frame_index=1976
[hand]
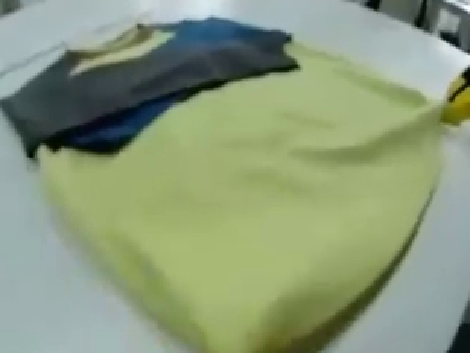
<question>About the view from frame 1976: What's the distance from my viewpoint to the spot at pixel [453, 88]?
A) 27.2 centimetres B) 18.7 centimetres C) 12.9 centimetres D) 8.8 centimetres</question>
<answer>A</answer>
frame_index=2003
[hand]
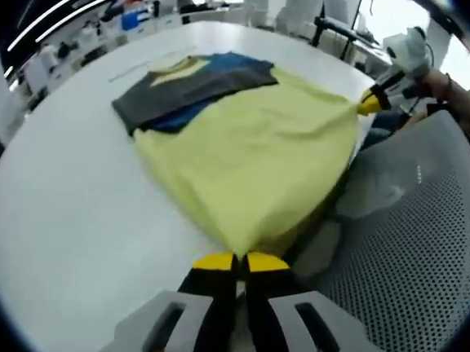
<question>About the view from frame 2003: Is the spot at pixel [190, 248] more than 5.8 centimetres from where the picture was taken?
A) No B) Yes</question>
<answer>B</answer>
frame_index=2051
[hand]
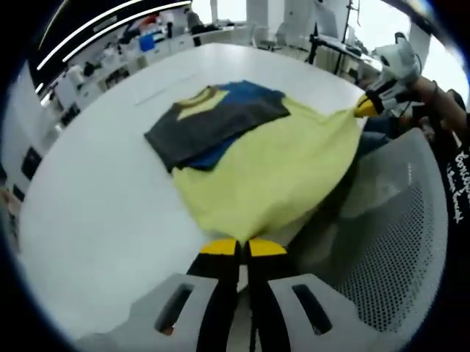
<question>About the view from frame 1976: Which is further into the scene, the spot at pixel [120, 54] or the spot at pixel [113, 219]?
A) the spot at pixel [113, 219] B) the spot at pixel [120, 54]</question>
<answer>B</answer>
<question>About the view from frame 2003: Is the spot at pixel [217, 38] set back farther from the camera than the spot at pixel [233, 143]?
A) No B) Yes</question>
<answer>B</answer>
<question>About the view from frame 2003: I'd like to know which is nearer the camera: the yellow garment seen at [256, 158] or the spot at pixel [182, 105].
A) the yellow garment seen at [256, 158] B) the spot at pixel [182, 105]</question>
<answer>A</answer>
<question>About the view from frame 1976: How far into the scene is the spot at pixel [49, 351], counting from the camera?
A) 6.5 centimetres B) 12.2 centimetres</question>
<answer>B</answer>
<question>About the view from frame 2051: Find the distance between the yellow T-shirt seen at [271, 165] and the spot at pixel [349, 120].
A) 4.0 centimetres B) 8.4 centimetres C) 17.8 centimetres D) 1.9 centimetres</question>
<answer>C</answer>
